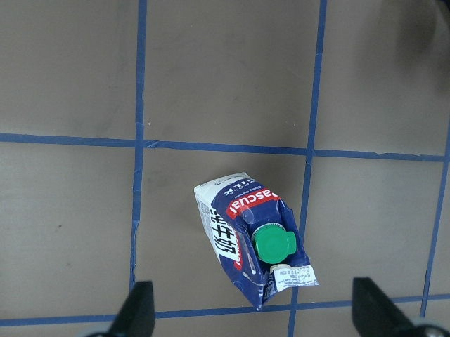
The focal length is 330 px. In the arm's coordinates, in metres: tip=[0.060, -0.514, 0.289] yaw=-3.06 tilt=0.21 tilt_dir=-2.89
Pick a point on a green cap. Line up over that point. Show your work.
Green cap: at (274, 243)
Spot straight below the gripper: (191, 196)
Offset right in the image ≈ 0.050 m
Offset up in the image ≈ -0.014 m
Image right, in the arm's axes = (cos(yaw), sin(yaw)) = (cos(-3.06), sin(-3.06)) = (-0.997, -0.082)
Image up, in the arm's axes = (-sin(yaw), cos(yaw)) = (0.082, -0.997)
Move = offset right * image right + offset up * image up = 0.050 * (-0.997, -0.082) + (-0.014) * (0.082, -0.997) = (-0.051, 0.010) m
Goal = tip + move = (0.060, -0.514) + (-0.051, 0.010) = (0.009, -0.504) m
Length of the move = sqrt((-0.051)^2 + 0.010^2) = 0.052 m
Lined up already (within 0.02 m)? 0.052 >= 0.02, so no
